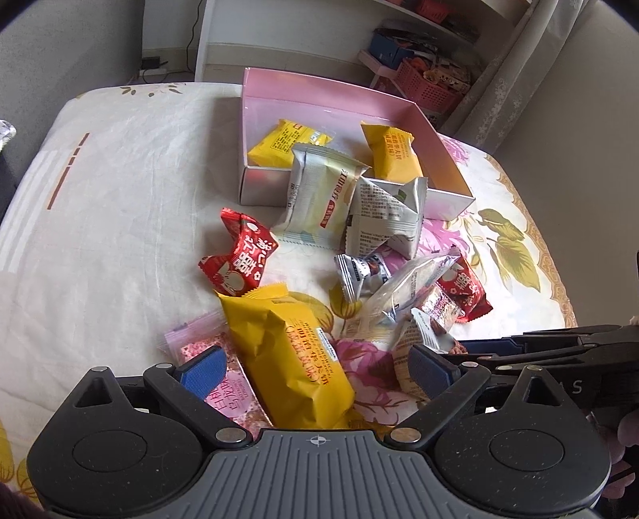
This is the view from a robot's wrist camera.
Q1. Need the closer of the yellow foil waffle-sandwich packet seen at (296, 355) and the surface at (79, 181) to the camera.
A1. the yellow foil waffle-sandwich packet seen at (296, 355)

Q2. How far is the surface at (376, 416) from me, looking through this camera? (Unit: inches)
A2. 8.0 inches

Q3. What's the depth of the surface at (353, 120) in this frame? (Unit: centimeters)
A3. 36.9 centimeters

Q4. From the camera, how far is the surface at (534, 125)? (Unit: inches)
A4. 28.6 inches

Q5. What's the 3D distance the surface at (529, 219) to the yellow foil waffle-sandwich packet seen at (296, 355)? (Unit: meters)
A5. 0.510 meters

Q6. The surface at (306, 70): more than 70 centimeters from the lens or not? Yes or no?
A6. yes

